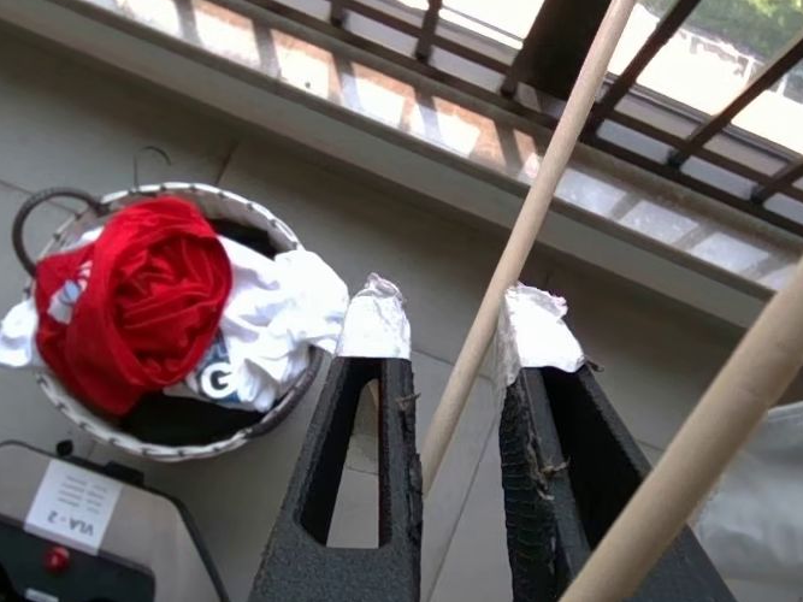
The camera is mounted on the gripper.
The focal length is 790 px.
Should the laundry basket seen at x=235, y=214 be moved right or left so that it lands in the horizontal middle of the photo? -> right
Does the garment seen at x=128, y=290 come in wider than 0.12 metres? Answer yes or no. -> yes
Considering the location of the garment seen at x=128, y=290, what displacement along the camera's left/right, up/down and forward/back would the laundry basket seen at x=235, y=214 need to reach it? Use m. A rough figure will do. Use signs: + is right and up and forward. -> [-0.09, -0.11, -0.14]
